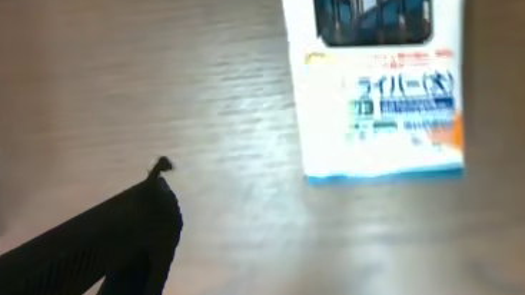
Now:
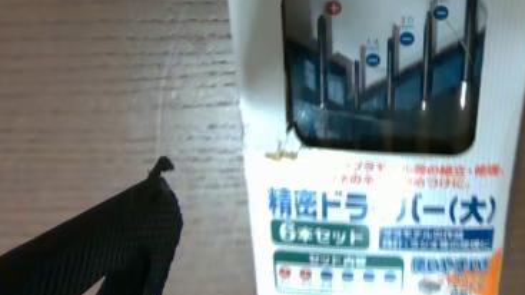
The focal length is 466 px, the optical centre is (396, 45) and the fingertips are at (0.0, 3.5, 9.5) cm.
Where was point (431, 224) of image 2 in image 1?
[412, 94]
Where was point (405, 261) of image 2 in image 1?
[398, 123]
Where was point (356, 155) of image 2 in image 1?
[360, 50]
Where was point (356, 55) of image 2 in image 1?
out of view
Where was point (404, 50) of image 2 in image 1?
out of view
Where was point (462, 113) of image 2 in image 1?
[426, 19]
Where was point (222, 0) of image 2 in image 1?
out of view
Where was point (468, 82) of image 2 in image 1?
[427, 0]
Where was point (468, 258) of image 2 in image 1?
[439, 117]
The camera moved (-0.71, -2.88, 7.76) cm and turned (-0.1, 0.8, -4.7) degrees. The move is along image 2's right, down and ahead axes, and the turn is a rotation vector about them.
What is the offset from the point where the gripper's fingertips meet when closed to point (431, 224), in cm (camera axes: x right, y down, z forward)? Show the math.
In image 1: (412, 94)
Lens distortion: small
With the camera's turn undone = (412, 94) rotated by (0.1, -0.8, 4.7) degrees = (401, 94)
Disparity in y = 94 - 224 = -130 px
Pixels from centre = 94 - 45 = 49 px
Depth = (focal length * move down - pixels from centre * move ahead) / disparity = (466 * (-2.88) - 49 * 7.76) / (-130) = (-1342.08 - 380.24) / (-130) = -1722.32 / (-130) = 13.2 cm
Right of the camera = (x - centre x) * depth / focal length = (431 - 396) * 13.2 / 466 = 1.0 cm
Down from the camera = (y - centre y) * depth / focal length = (224 - 45) * 13.2 / 466 = 5.1 cm
From the fingertips = (right, down, depth) - fingertips = (1.0, 5.1, 13.2) - (0.0, 3.5, 9.5) = (1.0, 1.6, 3.7) cm
Between the fingers? no
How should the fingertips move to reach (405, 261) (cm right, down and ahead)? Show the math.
In image 1: (398, 123)
Lens distortion: small
With the camera's turn undone = (398, 123) rotated by (0.1, -0.8, 4.7) degrees = (385, 122)
Disparity in y = 122 - 261 = -139 px
Pixels from centre = 122 - 45 = 77 px
Depth = (focal length * move down - pixels from centre * move ahead) / disparity = (466 * (-2.88) - 77 * 7.76) / (-139) = (-1342.08 - 597.52) / (-139) = -1939.6 / (-139) = 14.0 cm
Right of the camera = (x - centre x) * depth / focal length = (405 - 396) * 14.0 / 466 = 0.3 cm
Down from the camera = (y - centre y) * depth / focal length = (261 - 45) * 14.0 / 466 = 6.5 cm
From the fingertips = (right, down, depth) - fingertips = (0.3, 6.5, 14.0) - (0.0, 3.5, 9.5) = (0.3, 3.0, 4.5) cm
Between the fingers? no
